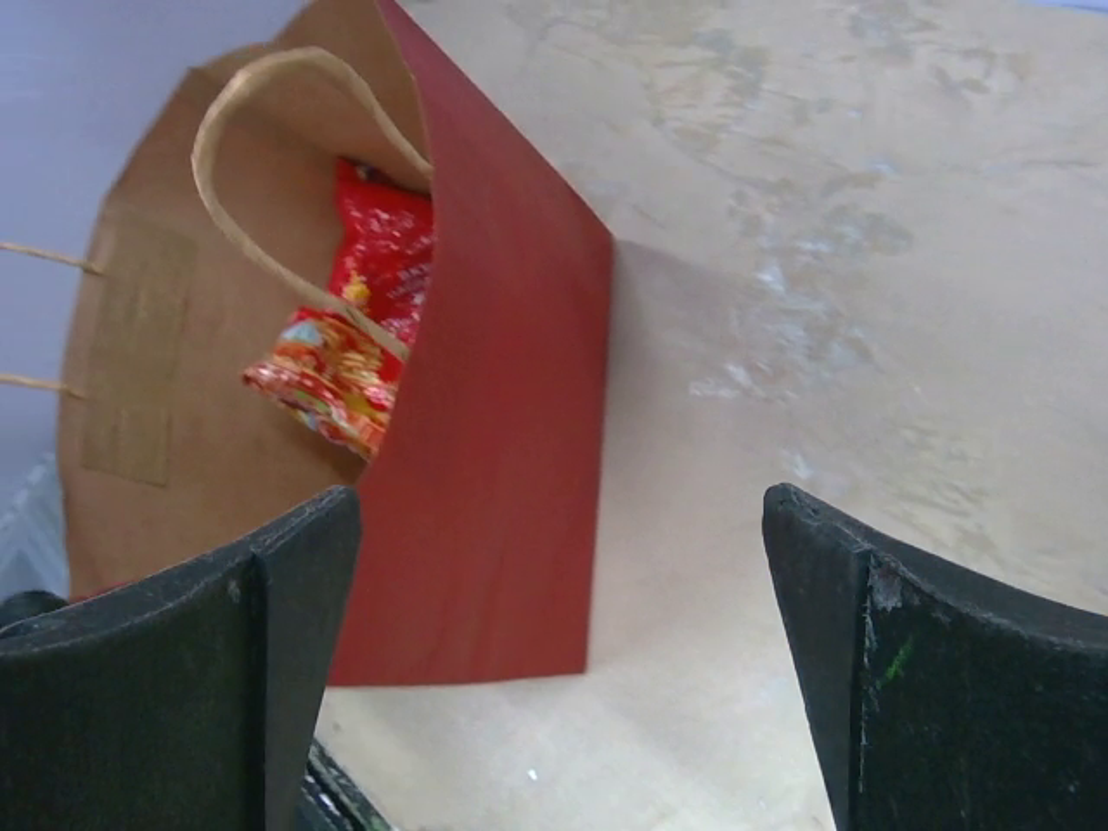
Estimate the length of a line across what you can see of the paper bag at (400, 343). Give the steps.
Physical span ≈ 30.6 cm
Edge pixels: (74, 324), (604, 356)
Span in pixels = √((604 - 74)² + (356 - 324)²) = 531 px
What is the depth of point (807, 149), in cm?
47.8
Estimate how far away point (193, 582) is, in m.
0.091
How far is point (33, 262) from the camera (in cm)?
62.4
